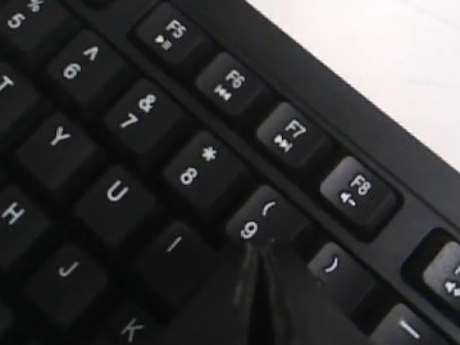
Question: For a straight-on approach to the keyboard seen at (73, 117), what lateral and vertical repositioning does the gripper need first, in cm? Format: JSON Count right and up as positive.
Answer: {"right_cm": -4.2, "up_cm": 2.7}

Question: Moving forward 1.8 centimetres along where it's aimed, does the hand stay short of the keyboard? Format: JSON
Answer: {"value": true}

